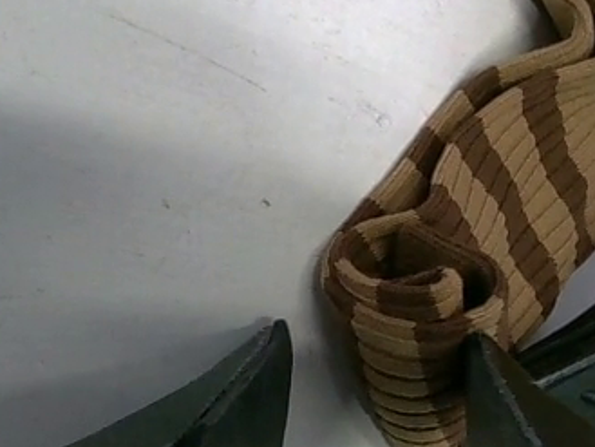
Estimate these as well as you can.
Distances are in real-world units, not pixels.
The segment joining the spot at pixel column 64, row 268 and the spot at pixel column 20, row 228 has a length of 0.010 m.
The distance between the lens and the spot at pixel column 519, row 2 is 0.188 m.
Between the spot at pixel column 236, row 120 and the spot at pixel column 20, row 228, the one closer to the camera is the spot at pixel column 20, row 228.
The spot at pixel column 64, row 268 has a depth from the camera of 0.126 m.
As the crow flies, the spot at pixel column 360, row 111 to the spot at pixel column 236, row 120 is 0.032 m.
